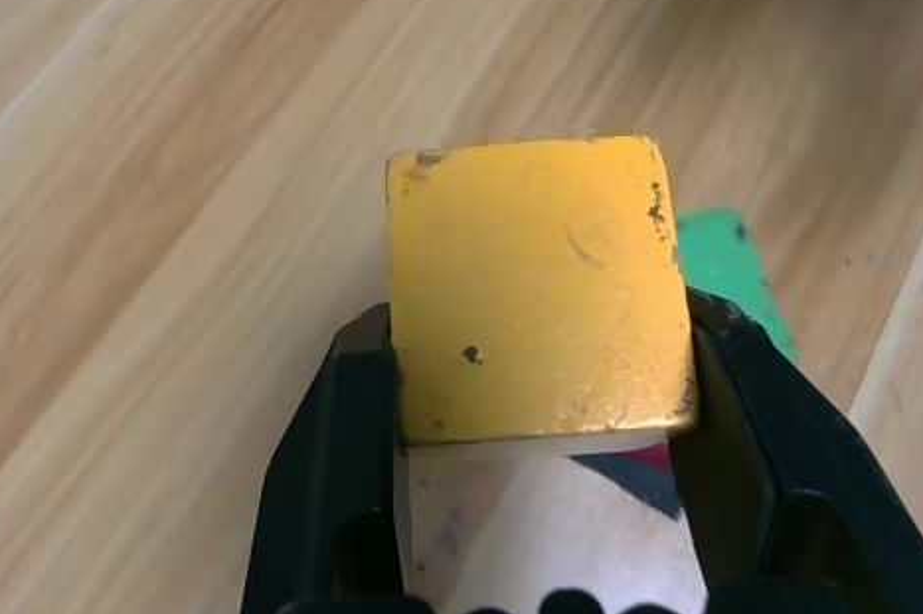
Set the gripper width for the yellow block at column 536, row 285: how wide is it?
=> 38 mm
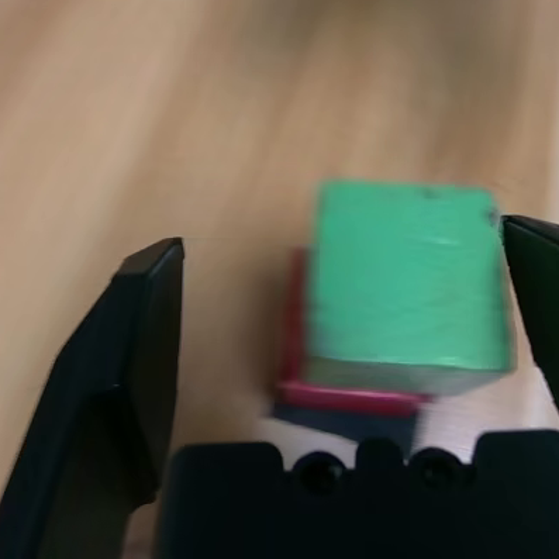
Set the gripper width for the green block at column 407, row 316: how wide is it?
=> 41 mm
